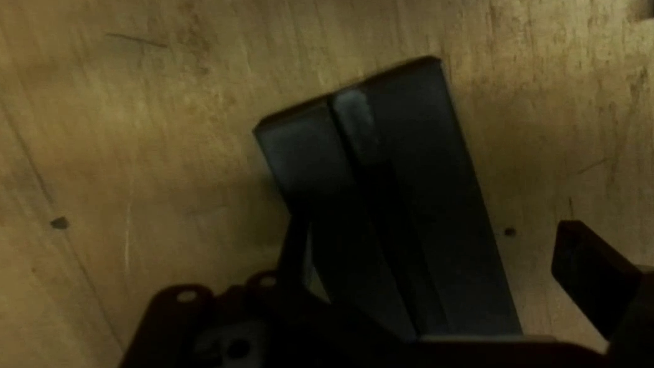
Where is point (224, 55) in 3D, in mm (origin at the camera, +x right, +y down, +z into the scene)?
(-34, -43, 152)

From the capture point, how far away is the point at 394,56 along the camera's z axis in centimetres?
15.0

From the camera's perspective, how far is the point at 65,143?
6.45 inches

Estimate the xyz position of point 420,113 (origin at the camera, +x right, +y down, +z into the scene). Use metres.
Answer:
(0.031, -0.023, 0.148)

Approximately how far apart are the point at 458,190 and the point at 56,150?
14.1 cm

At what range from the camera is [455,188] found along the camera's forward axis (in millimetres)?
156

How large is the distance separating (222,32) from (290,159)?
0.047 metres

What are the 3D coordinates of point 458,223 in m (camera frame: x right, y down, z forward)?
(0.047, 0.014, 0.160)

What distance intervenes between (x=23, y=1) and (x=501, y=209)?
0.176 metres

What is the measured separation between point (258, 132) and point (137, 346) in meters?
0.080

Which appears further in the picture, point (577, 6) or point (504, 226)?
point (504, 226)

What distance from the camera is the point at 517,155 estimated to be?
6.34 inches

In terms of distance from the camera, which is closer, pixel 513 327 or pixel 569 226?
pixel 569 226

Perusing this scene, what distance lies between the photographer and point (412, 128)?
150 mm

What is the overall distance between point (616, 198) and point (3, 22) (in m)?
0.220

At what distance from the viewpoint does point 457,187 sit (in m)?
0.156

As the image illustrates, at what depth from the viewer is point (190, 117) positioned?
0.523ft

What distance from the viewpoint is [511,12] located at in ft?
0.472

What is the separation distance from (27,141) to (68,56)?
3.5cm

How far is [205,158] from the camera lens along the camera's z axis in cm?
16.5

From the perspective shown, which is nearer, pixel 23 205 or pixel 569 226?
pixel 569 226
